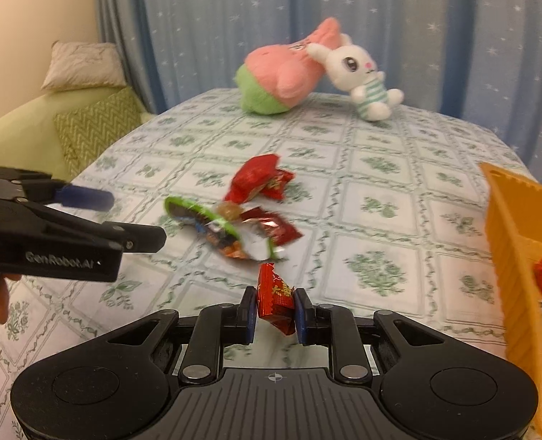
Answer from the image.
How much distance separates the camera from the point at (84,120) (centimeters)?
Approximately 87.9cm

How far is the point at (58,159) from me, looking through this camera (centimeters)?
Approximately 90.1cm

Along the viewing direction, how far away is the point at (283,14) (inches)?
Approximately 26.7in

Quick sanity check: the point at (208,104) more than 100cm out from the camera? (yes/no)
No

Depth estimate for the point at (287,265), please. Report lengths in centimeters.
Approximately 21.7cm

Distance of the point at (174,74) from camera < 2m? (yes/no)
Yes

